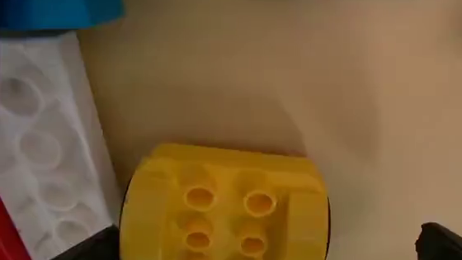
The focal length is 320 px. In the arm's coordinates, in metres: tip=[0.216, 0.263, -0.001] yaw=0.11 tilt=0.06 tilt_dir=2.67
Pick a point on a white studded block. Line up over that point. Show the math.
White studded block: pixel (56, 143)
Going straight down, the gripper lands at: (272, 238)
Offset right in the picture ≈ -0.063 m
Offset up in the picture ≈ 0.028 m
Picture right, in the arm's axes = (cos(yaw), sin(yaw)) = (cos(0.11), sin(0.11)) = (0.994, 0.110)
Picture up, in the arm's axes = (-sin(yaw), cos(yaw)) = (-0.110, 0.994)
Move = offset right * picture right + offset up * picture up = -0.063 * (0.994, 0.110) + 0.028 * (-0.110, 0.994) = (-0.066, 0.021) m
New position = tip + move = (0.216, 0.263) + (-0.066, 0.021) = (0.150, 0.284) m
Distance to move = sqrt((-0.066)^2 + 0.021^2) = 0.069 m
Lined up before moving (within 0.02 m)? 0.069 >= 0.02, so no
